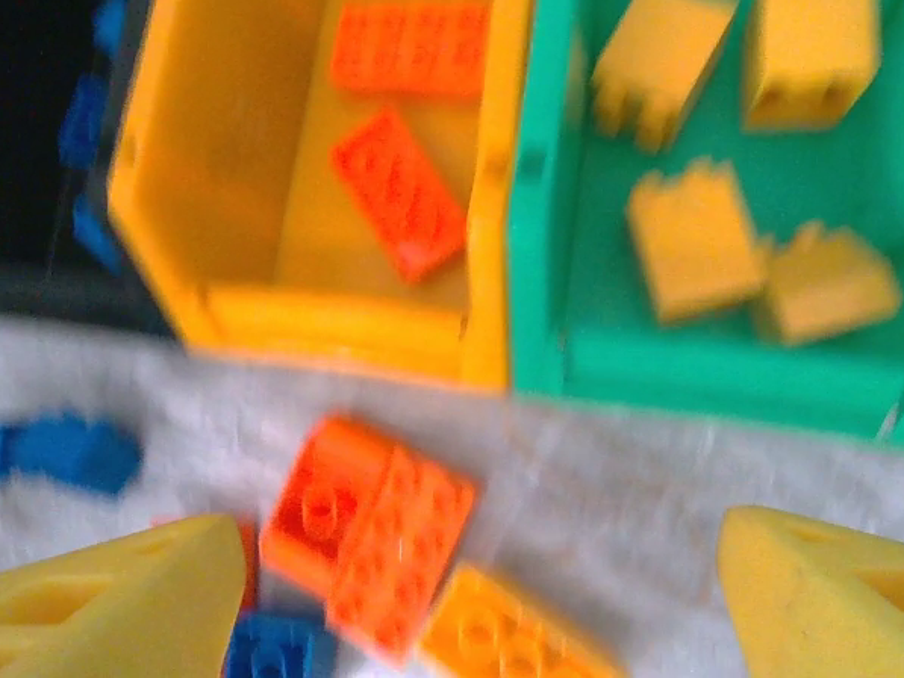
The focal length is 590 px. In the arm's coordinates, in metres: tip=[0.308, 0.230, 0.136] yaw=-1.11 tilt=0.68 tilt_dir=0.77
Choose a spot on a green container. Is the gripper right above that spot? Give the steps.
Green container: at (877, 174)
Where the gripper would land: (563, 480)
Error right in the image: about 0.109 m
Error up in the image: about 0.098 m
Image right, in the arm's axes = (cos(yaw), sin(yaw)) = (cos(-1.11), sin(-1.11)) = (0.445, -0.896)
Image up, in the arm's axes = (-sin(yaw), cos(yaw)) = (0.896, 0.445)
Move = error right * image right + error up * image up = 0.109 * (0.445, -0.896) + 0.098 * (0.896, 0.445) = (0.136, -0.054) m
New position = tip + move = (0.308, 0.230) + (0.136, -0.054) = (0.444, 0.176) m
Length of the move = sqrt(0.136^2 + (-0.054)^2) = 0.146 m
Lined up (within 0.02 m)? 0.146 >= 0.02, so no
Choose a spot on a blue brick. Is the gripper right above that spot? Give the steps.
Blue brick: at (94, 457)
Where the gripper would land: (563, 480)
Error right in the image: about -0.175 m
Error up in the image: about 0.010 m
Image right, in the arm's axes = (cos(yaw), sin(yaw)) = (cos(-1.11), sin(-1.11)) = (0.445, -0.896)
Image up, in the arm's axes = (-sin(yaw), cos(yaw)) = (0.896, 0.445)
Move = error right * image right + error up * image up = -0.175 * (0.445, -0.896) + 0.010 * (0.896, 0.445) = (-0.069, 0.161) m
New position = tip + move = (0.308, 0.230) + (-0.069, 0.161) = (0.239, 0.391) m
Length of the move = sqrt((-0.069)^2 + 0.161^2) = 0.175 m
Lined up (within 0.02 m)? 0.175 >= 0.02, so no
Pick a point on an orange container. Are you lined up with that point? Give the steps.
Orange container: at (258, 255)
Where the gripper would land: (563, 480)
Error right in the image: about -0.113 m
Error up in the image: about 0.087 m
Image right, in the arm's axes = (cos(yaw), sin(yaw)) = (cos(-1.11), sin(-1.11)) = (0.445, -0.896)
Image up, in the arm's axes = (-sin(yaw), cos(yaw)) = (0.896, 0.445)
Move = error right * image right + error up * image up = -0.113 * (0.445, -0.896) + 0.087 * (0.896, 0.445) = (0.028, 0.140) m
New position = tip + move = (0.308, 0.230) + (0.028, 0.140) = (0.336, 0.370) m
Length of the move = sqrt(0.028^2 + 0.140^2) = 0.143 m
Lined up (within 0.02 m)? 0.143 >= 0.02, so no
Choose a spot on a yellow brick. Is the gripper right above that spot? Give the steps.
Yellow brick: at (659, 58)
Where the gripper would land: (563, 480)
Error right in the image: about 0.041 m
Error up in the image: about 0.135 m
Image right, in the arm's axes = (cos(yaw), sin(yaw)) = (cos(-1.11), sin(-1.11)) = (0.445, -0.896)
Image up, in the arm's axes = (-sin(yaw), cos(yaw)) = (0.896, 0.445)
Move = error right * image right + error up * image up = 0.041 * (0.445, -0.896) + 0.135 * (0.896, 0.445) = (0.139, 0.023) m
New position = tip + move = (0.308, 0.230) + (0.139, 0.023) = (0.447, 0.253) m
Length of the move = sqrt(0.139^2 + 0.023^2) = 0.141 m
Lined up (within 0.02 m)? 0.141 >= 0.02, so no
